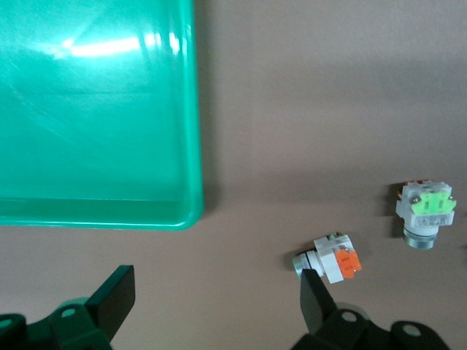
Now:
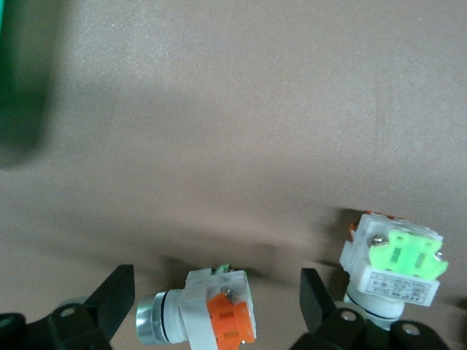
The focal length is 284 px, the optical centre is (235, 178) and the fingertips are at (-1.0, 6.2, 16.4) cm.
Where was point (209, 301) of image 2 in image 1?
[336, 254]
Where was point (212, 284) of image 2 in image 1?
[333, 245]
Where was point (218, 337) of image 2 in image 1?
[342, 270]
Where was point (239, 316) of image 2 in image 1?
[352, 258]
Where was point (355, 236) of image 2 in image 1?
[402, 198]
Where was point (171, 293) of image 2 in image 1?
[310, 253]
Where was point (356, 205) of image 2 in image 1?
[398, 180]
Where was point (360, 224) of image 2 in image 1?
[403, 192]
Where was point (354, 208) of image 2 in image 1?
[397, 182]
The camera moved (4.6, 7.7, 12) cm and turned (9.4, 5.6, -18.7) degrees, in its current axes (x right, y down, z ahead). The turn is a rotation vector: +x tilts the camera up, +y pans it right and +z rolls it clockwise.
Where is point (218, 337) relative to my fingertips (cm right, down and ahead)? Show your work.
In image 1: (342, 270)
Lens distortion: small
Without the rotation = (342, 270) rotated by (-9.4, -5.6, 18.7) degrees = (275, 348)
Disparity in x = 275 − 218 = 57 px
Pixels from centre = 275 − 235 = 40 px
Depth = (focal length × move right − pixels from centre × move ahead) / disparity = (284 × 4.6 − 40 × 12) / 57 = (1306.4 − 480) / 57 = 826.4 / 57 = 14.5 cm
Right of the camera = (x − centre x) × depth / focal length = (218 − 235) × 14.5 / 284 = -0.9 cm
Down from the camera = (y − centre y) × depth / focal length = (337 − 178) × 14.5 / 284 = 8.1 cm
From the fingertips = (right, down, depth) − fingertips = (-0.9, 8.1, 14.5) − (-1.0, 6.2, 16.4) = (0.1, 1.9, -1.9) cm
Between the fingers? no
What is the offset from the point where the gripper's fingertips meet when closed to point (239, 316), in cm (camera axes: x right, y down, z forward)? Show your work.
In image 1: (352, 258)
Lens distortion: small
Without the rotation = (352, 258) rotated by (-9.4, -5.6, 18.7) degrees = (288, 338)
Disparity in x = 288 − 239 = 49 px
Pixels from centre = 288 − 235 = 53 px
Depth = (focal length × move right − pixels from centre × move ahead) / disparity = (284 × 4.6 − 53 × 12) / 49 = (1306.4 − 636) / 49 = 670.4 / 49 = 13.7 cm
Right of the camera = (x − centre x) × depth / focal length = (239 − 235) × 13.7 / 284 = 0.2 cm
Down from the camera = (y − centre y) × depth / focal length = (316 − 178) × 13.7 / 284 = 6.7 cm
From the fingertips = (right, down, depth) − fingertips = (0.2, 6.7, 13.7) − (-1.0, 6.2, 16.4) = (1.2, 0.5, -2.7) cm
Between the fingers? maybe
